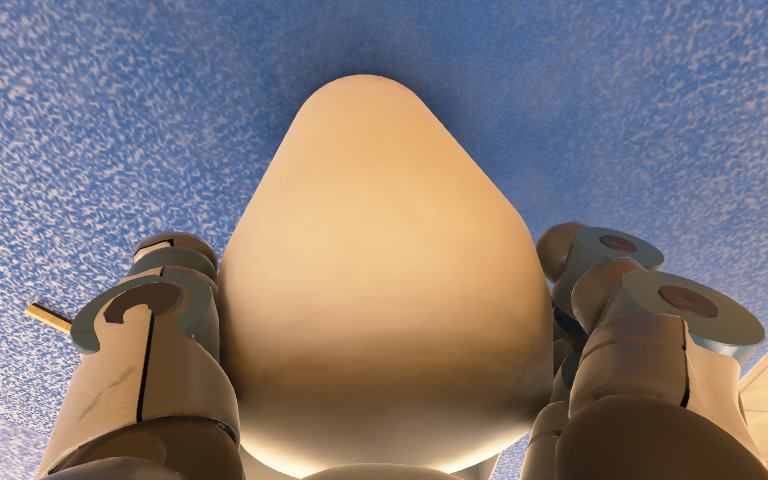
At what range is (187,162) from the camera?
0.254 m

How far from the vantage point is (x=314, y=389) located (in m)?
0.067

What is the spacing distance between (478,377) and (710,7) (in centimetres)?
27.1

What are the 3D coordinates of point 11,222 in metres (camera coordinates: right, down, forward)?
(-0.329, -0.015, 0.288)

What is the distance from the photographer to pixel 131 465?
4.0cm

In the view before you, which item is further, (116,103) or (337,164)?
(116,103)

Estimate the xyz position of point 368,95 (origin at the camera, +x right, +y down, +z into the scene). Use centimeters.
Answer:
(-0.7, -6.8, 15.3)

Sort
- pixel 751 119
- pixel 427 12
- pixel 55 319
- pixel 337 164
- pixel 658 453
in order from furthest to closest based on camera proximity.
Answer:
pixel 55 319
pixel 751 119
pixel 427 12
pixel 337 164
pixel 658 453

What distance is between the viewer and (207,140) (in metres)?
0.245

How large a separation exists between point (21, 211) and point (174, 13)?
0.755 feet

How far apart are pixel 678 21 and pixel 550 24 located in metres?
0.076

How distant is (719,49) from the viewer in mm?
204

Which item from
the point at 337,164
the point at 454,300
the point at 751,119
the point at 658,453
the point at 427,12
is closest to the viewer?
the point at 658,453

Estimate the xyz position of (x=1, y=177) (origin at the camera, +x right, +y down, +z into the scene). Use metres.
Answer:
(-0.312, -0.051, 0.267)

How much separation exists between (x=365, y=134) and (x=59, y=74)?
263 mm

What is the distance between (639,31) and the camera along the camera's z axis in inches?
7.92

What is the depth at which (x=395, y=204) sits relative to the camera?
0.073 meters

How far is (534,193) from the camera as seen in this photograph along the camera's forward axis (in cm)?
25.7

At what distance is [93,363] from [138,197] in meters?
0.266

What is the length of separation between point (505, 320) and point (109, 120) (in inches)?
11.97

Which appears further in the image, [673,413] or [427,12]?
[427,12]

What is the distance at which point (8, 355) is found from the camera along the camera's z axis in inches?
15.06
